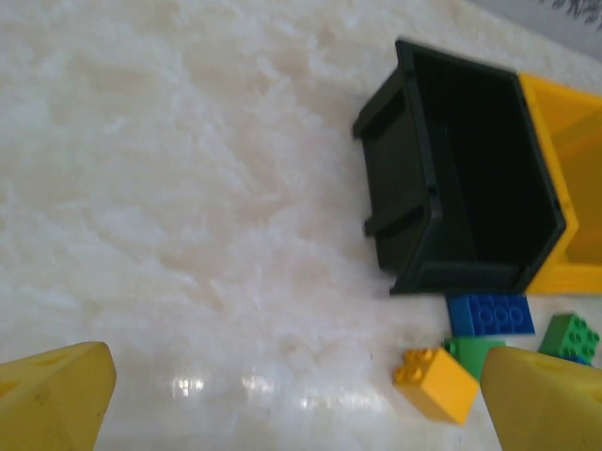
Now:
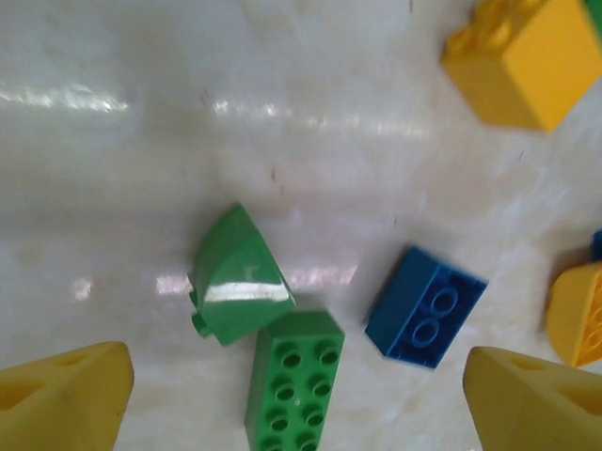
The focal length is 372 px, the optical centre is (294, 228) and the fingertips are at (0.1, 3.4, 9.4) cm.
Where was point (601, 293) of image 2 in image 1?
out of view
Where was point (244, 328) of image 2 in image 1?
out of view
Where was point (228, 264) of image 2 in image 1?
out of view
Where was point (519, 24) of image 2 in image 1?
[425, 369]
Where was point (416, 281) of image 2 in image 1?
out of view
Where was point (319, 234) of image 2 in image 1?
out of view
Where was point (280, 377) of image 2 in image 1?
out of view
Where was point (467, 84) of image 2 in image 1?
[410, 396]
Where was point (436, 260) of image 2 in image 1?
out of view
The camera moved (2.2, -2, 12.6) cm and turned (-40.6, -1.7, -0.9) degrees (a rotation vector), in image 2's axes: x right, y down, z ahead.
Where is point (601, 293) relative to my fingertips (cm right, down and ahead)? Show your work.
Same point in image 1: out of view, so can't triangulate
Estimated depth ~ 19.2 cm
Right of the camera ~ 16.1 cm
Down from the camera ~ 3.4 cm
Offset = (right, down, depth) - fingertips = (16.1, 3.4, 19.2) - (0.1, 3.4, 9.4) = (16.0, 0.0, 9.8) cm
Is that point where the fingertips would close? no
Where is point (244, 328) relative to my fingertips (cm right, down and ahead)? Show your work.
Same point in image 1: out of view, so can't triangulate
Estimated depth ~ 12.5 cm
Right of the camera = (x - centre x) * depth / focal length = (244 - 294) * 12.5 / 372 = -1.7 cm
Down from the camera = (y - centre y) * depth / focal length = (328 - 228) * 12.5 / 372 = 3.4 cm
Offset = (right, down, depth) - fingertips = (-1.7, 3.4, 12.5) - (0.1, 3.4, 9.4) = (-1.8, 0.0, 3.1) cm
Is that point where the fingertips would close? no
